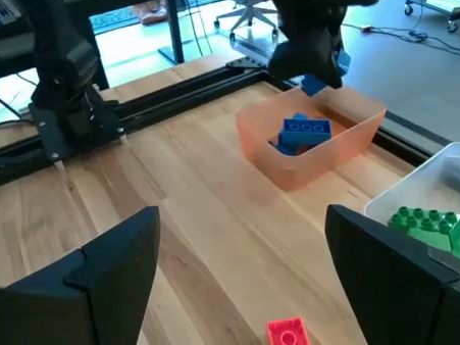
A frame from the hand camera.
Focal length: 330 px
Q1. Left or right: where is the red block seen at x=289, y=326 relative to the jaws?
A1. right

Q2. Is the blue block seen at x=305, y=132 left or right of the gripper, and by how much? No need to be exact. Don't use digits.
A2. right: eleven centimetres

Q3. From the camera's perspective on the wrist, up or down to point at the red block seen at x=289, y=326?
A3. down

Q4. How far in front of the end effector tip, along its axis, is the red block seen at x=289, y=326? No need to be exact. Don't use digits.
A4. thirteen centimetres

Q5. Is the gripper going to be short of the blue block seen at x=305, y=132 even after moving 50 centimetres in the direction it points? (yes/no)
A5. no

